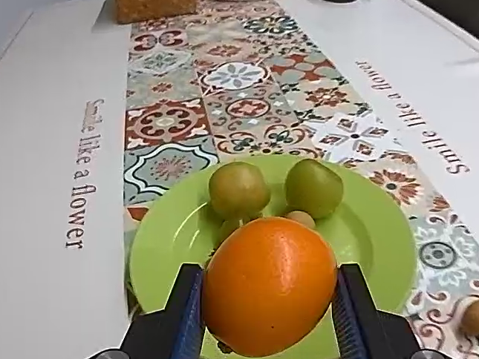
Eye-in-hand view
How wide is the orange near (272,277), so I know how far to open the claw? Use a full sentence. For the orange near (272,277), the width is 3.0 cm.
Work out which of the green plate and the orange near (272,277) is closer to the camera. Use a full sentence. In the comparison between the green plate and the orange near (272,277), the closer to the camera is the orange.
